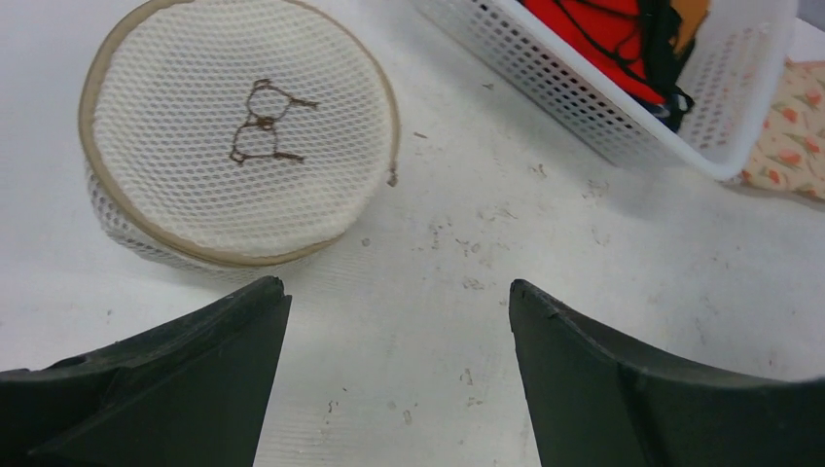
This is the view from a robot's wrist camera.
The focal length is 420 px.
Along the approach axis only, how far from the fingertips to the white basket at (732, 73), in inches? 11.8 inches
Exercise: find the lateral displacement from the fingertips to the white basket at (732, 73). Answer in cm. Right: 31.2 centimeters
